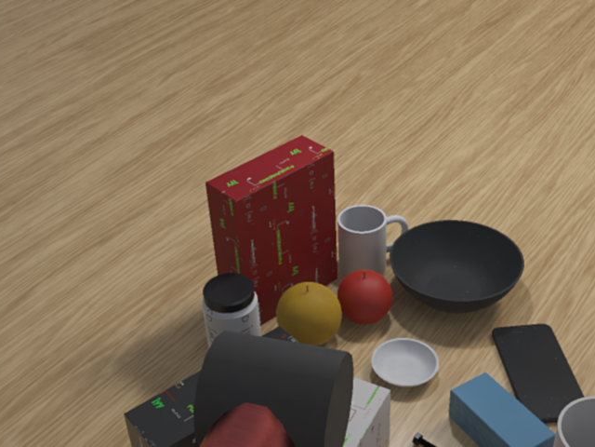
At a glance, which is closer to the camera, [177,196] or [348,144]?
[177,196]

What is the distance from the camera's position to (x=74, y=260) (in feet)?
4.083

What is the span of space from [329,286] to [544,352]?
0.293 metres

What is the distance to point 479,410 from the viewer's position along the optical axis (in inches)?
36.26

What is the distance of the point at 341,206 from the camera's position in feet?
4.342

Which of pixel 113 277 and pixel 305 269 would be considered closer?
pixel 305 269

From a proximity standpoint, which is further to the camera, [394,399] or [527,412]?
[394,399]

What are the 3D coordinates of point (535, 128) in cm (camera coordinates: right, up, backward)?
(40.8, 16.2, -148.4)

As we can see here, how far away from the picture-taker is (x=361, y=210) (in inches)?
46.42

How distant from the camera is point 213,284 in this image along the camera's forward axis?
3.338ft

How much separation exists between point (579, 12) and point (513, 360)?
1114 millimetres

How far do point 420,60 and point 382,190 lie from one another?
478 millimetres

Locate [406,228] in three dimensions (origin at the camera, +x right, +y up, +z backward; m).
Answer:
(0.150, -0.007, -1.182)

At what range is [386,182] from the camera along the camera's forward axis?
137.2 centimetres

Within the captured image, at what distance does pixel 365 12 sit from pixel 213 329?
114.4 centimetres

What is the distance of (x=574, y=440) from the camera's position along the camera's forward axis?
34.39 inches

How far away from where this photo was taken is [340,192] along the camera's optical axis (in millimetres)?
1355
